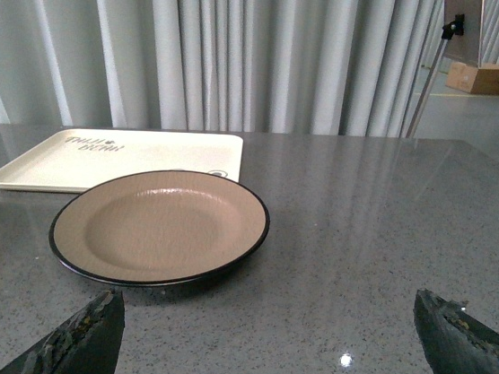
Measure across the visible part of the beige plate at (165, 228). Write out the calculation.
Physical size ~ 21.2 cm
Edge pixels: (50, 243), (267, 212)
Size in pixels = sqrt((267 - 50)**2 + (243 - 212)**2) = 219 px
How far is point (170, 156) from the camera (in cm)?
64.1
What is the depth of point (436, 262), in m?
0.391
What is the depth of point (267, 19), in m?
0.694
